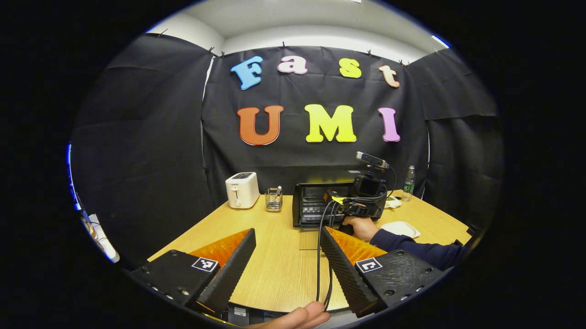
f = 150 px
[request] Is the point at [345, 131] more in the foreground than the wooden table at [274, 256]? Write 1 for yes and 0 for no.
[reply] 0
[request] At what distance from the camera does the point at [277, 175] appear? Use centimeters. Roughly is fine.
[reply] Around 88 cm.
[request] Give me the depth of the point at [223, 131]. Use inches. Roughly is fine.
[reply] Around 33 in.
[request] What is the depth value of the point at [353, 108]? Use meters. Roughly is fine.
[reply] Around 0.80 m.
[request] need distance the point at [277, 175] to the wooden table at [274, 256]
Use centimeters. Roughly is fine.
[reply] Around 60 cm.
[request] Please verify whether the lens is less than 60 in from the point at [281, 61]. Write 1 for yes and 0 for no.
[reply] 1
